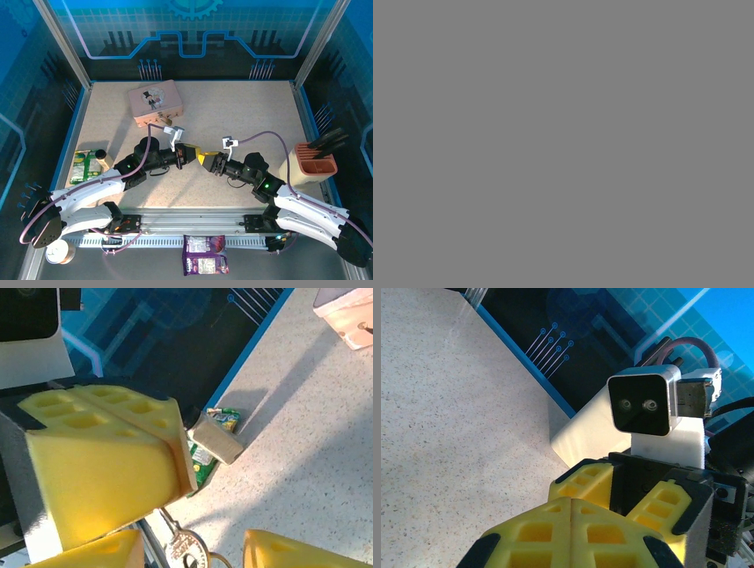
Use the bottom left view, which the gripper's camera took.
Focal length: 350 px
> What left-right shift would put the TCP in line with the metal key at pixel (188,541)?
0.001 m to the left.
